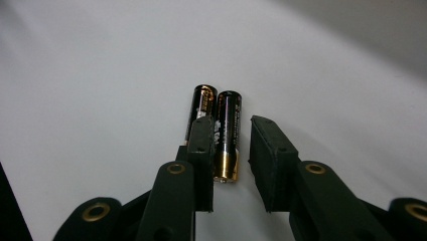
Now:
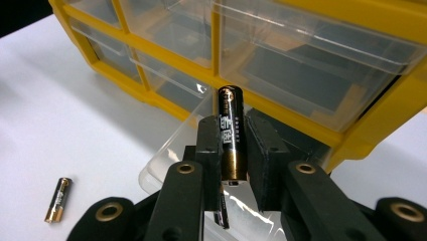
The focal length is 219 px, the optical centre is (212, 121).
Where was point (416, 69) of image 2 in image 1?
out of view
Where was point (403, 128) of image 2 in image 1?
out of view
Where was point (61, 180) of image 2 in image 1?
[204, 89]
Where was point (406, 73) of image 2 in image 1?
out of view
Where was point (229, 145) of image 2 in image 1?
moved
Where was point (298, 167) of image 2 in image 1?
on the gripper
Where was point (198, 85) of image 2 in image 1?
out of view
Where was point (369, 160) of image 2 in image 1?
out of view
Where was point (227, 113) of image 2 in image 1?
moved
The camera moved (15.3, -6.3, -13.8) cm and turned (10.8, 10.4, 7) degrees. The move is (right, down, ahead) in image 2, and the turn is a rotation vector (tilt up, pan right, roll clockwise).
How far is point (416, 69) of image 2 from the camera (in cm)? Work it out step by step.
Same point in image 1: out of view, so can't triangulate
Estimated depth ~ 10.1 cm
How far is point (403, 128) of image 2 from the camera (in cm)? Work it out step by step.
Same point in image 1: out of view, so can't triangulate
Estimated depth ~ 30.3 cm
